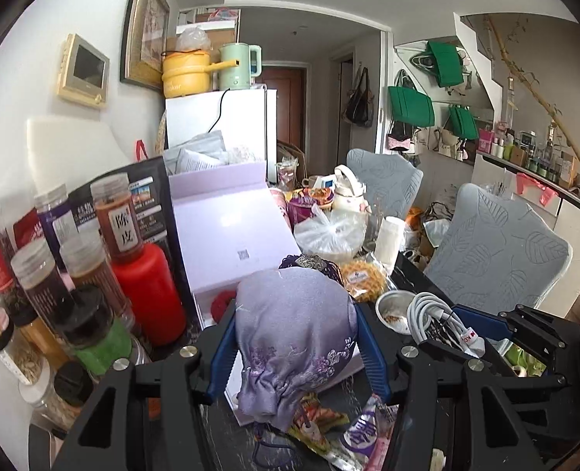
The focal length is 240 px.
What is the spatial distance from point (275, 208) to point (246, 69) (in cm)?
82.2

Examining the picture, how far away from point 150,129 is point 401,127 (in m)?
1.89

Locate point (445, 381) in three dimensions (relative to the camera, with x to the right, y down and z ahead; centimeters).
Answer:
(5.5, 5.1, 5.9)

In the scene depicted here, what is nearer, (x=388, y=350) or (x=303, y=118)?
(x=388, y=350)

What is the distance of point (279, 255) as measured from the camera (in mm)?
454

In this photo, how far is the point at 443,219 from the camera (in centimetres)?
171.4

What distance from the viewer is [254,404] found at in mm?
75

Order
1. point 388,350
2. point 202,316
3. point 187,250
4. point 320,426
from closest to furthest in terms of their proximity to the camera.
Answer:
point 388,350 < point 320,426 < point 202,316 < point 187,250

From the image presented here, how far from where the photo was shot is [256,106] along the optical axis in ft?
3.16

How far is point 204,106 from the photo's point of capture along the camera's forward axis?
2.913ft

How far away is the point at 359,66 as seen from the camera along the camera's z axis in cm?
196.5

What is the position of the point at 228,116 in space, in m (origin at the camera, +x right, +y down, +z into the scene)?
(-0.274, -0.530, 0.939)

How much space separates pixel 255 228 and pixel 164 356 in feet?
0.98

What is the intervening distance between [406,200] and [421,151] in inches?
66.97

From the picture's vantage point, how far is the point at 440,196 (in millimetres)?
1923

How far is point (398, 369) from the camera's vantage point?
0.223ft

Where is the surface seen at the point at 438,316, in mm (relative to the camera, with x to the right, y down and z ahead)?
(112, 60, 146)

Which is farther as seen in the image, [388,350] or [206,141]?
[206,141]

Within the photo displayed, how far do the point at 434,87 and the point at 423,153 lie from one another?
733mm

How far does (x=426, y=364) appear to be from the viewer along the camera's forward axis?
0.210 ft

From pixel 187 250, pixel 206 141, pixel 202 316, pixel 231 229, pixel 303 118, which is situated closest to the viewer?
pixel 202 316

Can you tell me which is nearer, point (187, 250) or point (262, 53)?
point (187, 250)

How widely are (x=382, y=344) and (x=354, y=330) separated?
19 millimetres
